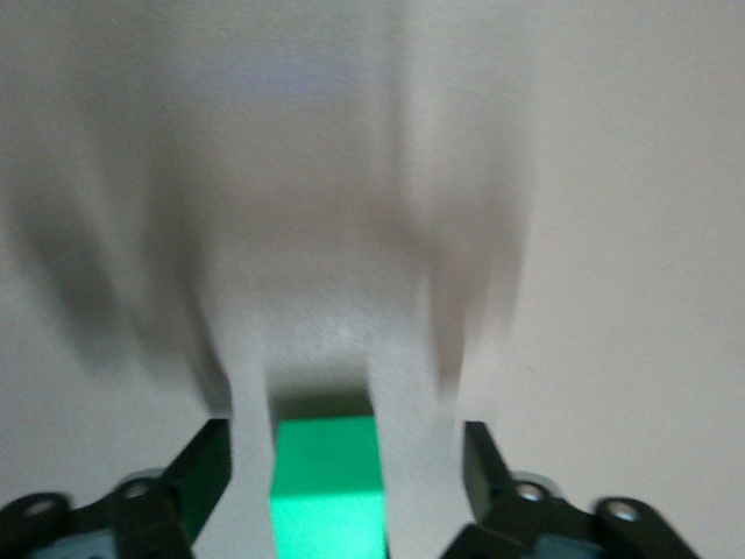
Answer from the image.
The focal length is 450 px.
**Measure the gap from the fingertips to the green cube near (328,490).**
approximately 1.4 inches

